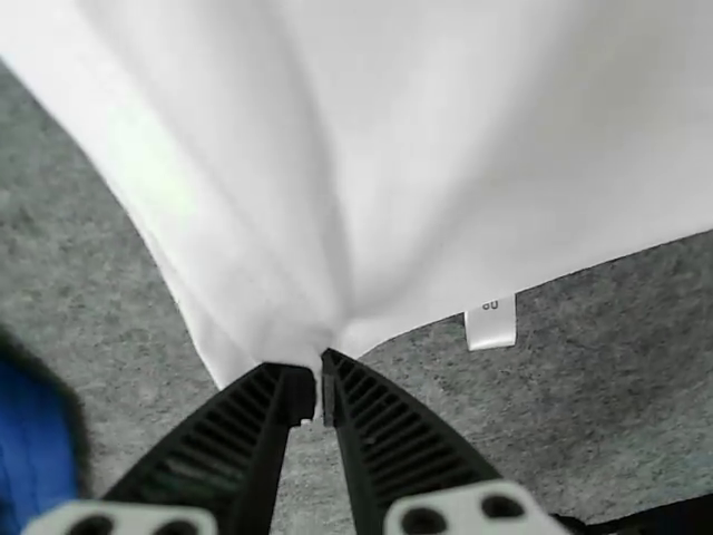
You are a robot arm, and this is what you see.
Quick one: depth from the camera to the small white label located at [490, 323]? 5.9 inches
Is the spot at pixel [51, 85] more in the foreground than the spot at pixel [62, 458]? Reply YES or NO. YES
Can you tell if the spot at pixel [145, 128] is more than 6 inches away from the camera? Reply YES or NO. NO
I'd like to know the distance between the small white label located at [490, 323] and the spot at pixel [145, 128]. 4.1 inches
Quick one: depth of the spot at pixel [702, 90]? 4.3 inches
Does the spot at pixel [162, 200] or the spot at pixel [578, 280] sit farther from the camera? The spot at pixel [578, 280]
